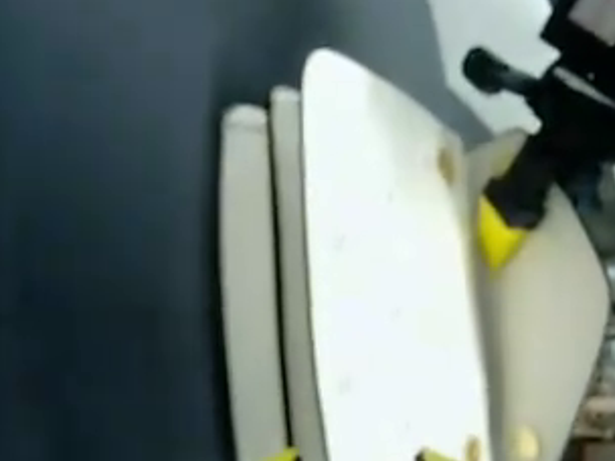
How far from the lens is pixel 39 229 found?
0.118m

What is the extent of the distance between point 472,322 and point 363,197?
0.335 feet

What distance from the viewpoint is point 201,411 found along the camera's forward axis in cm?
14.9

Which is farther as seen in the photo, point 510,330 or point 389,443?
point 510,330

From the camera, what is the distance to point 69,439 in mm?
108

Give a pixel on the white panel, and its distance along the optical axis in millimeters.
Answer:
[387,294], 160 millimeters

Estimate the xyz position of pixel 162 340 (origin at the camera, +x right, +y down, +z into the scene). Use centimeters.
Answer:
(-5.3, 3.8, 14.5)

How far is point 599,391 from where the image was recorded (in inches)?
120.49

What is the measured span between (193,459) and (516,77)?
18.7cm

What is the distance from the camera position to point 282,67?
0.228 metres

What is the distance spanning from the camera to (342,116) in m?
0.160

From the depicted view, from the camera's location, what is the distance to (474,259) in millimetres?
227

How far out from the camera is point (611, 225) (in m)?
2.191

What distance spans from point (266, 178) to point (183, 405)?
0.094m

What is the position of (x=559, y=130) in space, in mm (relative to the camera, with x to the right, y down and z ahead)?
(107, -47, 160)

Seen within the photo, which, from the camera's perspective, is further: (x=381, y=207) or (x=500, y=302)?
(x=500, y=302)

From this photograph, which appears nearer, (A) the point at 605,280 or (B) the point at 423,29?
(A) the point at 605,280

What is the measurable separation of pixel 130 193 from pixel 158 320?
0.047m
